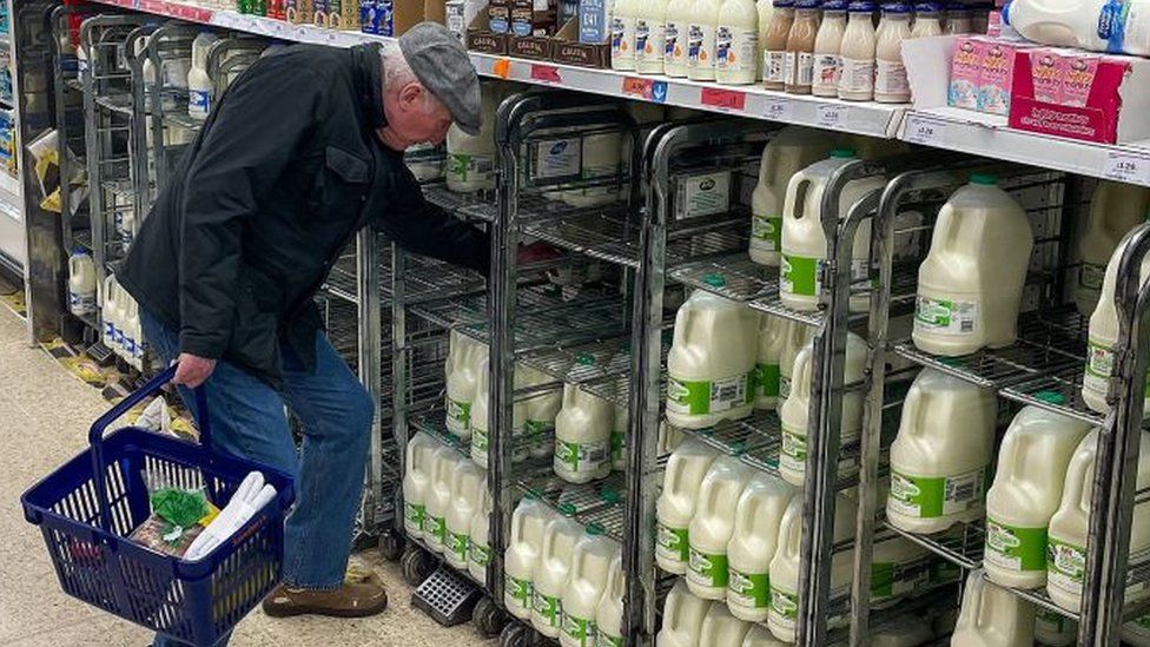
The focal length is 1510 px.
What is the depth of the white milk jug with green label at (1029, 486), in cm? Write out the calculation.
Edges: (1054, 412), (1002, 586)
Actual size ≈ 32.9 cm
Size in the image = √((1054 - 1002)² + (586 - 412)²) = 182 px
Depth = focal length · actual size / size in the image = 1510 · 32.9 / 182 = 273.0 cm
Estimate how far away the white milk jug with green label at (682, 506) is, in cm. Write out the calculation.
Edges: (698, 440), (662, 569)
Actual size ≈ 30.6 cm
Size in the image = √((698 - 662)² + (569 - 440)²) = 134 px
Depth = focal length · actual size / size in the image = 1510 · 30.6 / 134 = 344.8 cm
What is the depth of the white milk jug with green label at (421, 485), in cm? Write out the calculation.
Edges: (429, 435), (409, 535)
Actual size ≈ 29.8 cm
Size in the image = √((429 - 409)² + (535 - 435)²) = 102 px
Depth = focal length · actual size / size in the image = 1510 · 29.8 / 102 = 441.2 cm
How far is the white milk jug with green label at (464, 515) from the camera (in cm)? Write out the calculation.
Edges: (473, 462), (454, 567)
Actual size ≈ 30.0 cm
Size in the image = √((473 - 454)² + (567 - 462)²) = 107 px
Depth = focal length · actual size / size in the image = 1510 · 30.0 / 107 = 423.4 cm
